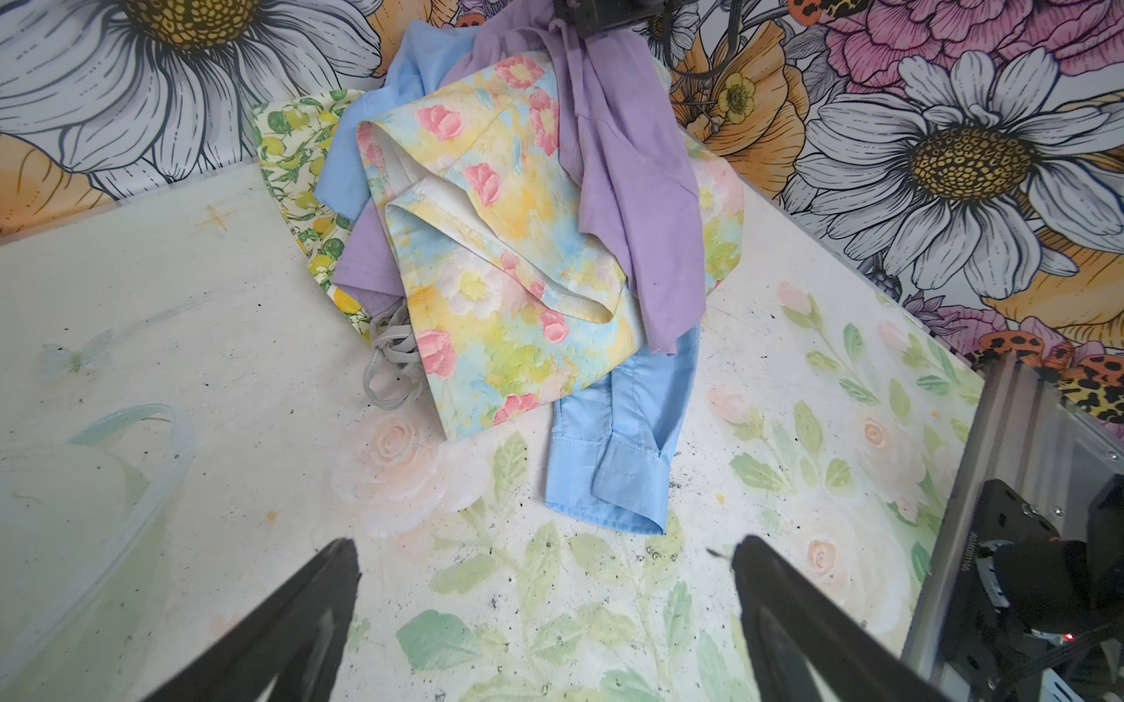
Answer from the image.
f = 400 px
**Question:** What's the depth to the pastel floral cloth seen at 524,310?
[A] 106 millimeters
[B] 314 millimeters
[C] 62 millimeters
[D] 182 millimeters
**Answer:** [B]

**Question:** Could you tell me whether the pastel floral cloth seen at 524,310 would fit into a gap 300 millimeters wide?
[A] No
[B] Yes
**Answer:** [B]

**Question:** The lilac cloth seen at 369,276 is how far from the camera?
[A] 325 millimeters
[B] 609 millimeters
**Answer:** [A]

